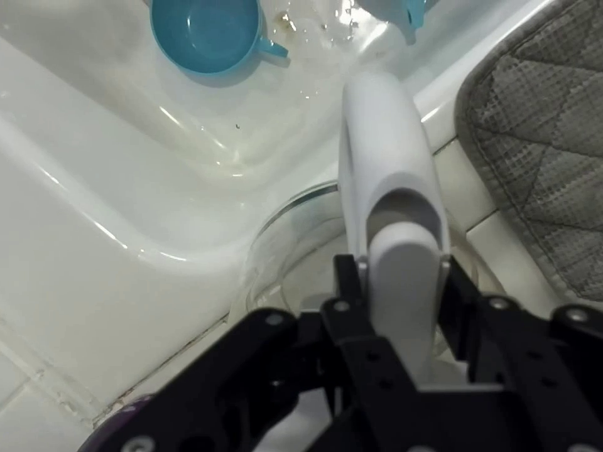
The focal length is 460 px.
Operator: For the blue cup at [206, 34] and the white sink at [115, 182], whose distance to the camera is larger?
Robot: Farther: the blue cup
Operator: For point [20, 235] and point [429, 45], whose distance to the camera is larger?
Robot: Farther: point [429, 45]
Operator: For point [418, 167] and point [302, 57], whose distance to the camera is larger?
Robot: Farther: point [302, 57]
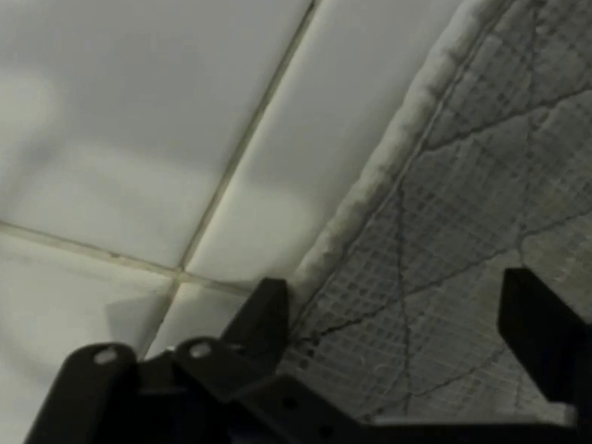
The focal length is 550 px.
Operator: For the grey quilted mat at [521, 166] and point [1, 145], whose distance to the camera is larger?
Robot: Farther: the grey quilted mat at [521, 166]
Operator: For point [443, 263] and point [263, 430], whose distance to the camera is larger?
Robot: Farther: point [443, 263]
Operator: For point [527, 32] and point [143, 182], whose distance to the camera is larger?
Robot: Farther: point [527, 32]
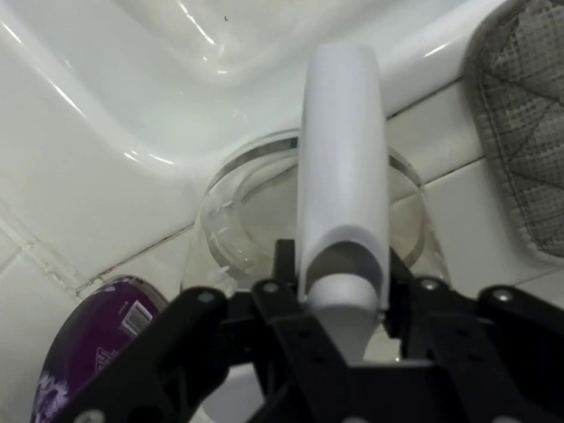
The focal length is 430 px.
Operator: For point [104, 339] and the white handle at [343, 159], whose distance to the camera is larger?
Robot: Farther: point [104, 339]
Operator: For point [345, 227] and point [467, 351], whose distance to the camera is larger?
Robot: Farther: point [345, 227]
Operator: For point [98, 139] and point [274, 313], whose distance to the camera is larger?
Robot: Farther: point [98, 139]
